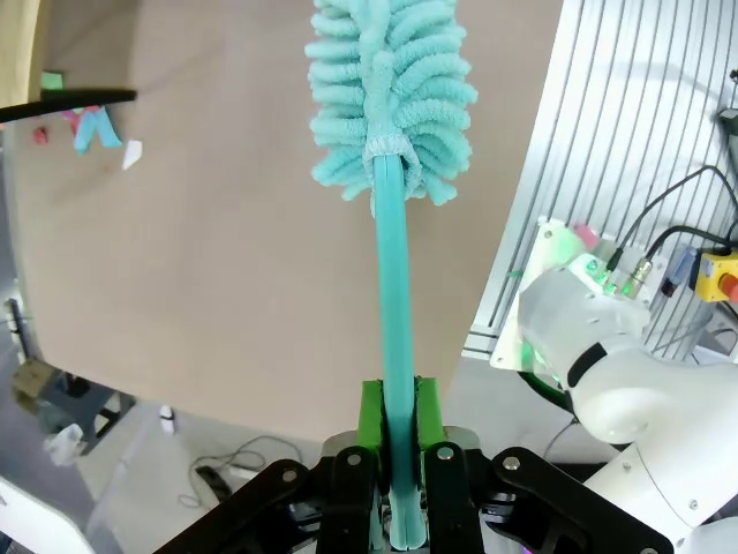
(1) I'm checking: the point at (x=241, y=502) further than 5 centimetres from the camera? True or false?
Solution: True.
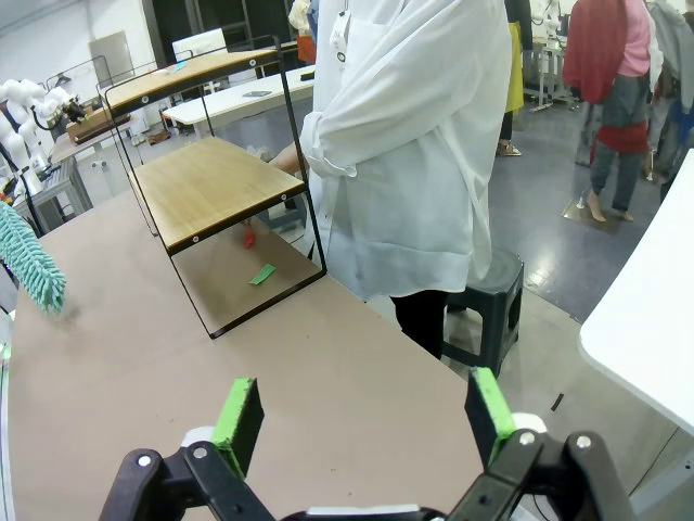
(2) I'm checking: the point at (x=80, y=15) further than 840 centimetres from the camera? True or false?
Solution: False.
